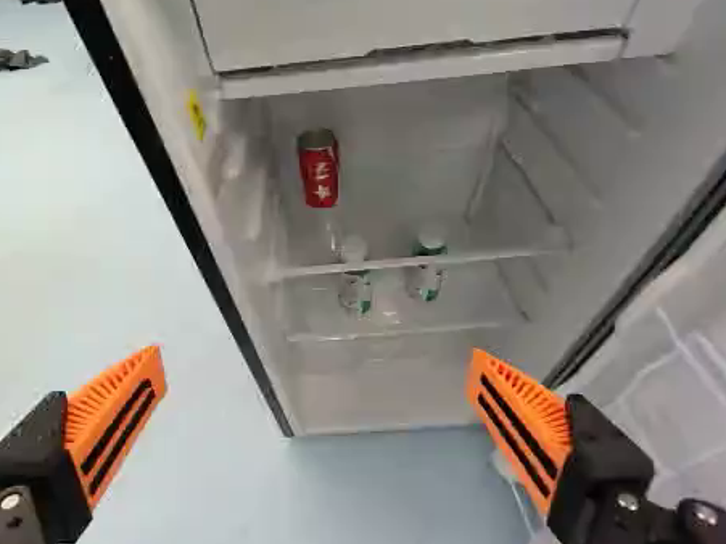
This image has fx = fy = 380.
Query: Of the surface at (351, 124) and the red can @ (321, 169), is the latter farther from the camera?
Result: no
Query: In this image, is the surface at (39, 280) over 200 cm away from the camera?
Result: no
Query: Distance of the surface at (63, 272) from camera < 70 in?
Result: yes
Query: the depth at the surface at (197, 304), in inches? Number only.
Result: 36.4
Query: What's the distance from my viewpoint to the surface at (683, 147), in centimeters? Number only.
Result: 34.3
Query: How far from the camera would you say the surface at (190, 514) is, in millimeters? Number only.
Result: 634
